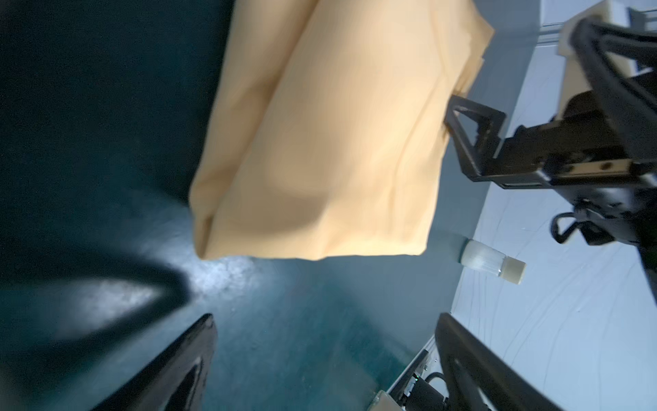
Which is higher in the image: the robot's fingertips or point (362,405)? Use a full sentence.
The robot's fingertips are higher in the image.

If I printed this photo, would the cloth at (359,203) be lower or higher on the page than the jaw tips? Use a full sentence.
The cloth at (359,203) is higher in the photo.

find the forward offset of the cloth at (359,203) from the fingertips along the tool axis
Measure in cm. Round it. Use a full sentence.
Projected onto the approach axis, the distance from the fingertips to the cloth at (359,203) comes to 5 centimetres.

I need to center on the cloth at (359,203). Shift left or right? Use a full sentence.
To bring the tool in line with the cloth at (359,203), nudge it right.

